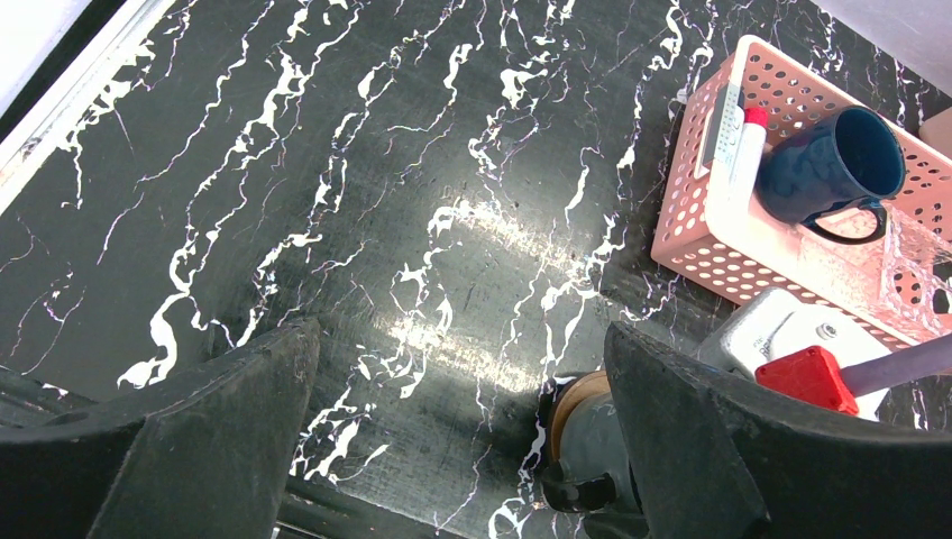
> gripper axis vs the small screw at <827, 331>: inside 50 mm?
No
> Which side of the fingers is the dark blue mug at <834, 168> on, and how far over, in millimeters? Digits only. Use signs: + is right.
316
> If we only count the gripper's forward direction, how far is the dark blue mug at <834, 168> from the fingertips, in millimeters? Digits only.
249
